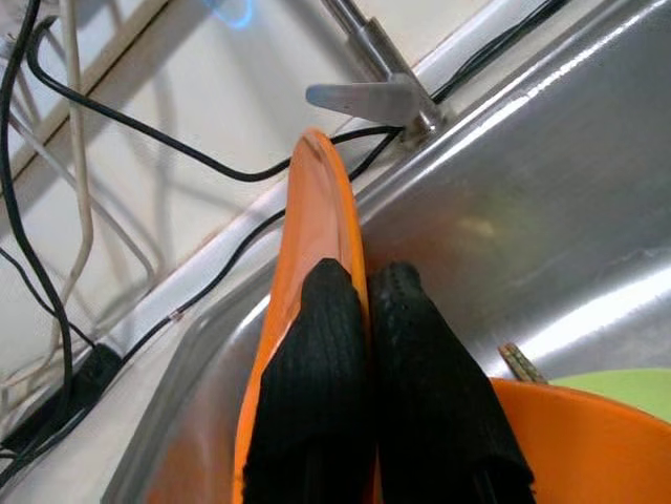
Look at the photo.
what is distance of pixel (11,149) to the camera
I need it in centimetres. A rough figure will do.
Around 34 cm.
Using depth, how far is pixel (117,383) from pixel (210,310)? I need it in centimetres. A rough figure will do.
Around 14 cm.
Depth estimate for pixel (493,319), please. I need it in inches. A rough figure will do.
Around 14 in.
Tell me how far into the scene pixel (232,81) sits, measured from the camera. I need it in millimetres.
Around 350 mm.
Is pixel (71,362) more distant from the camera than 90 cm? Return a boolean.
False
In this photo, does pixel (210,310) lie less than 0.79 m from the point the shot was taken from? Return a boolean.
True
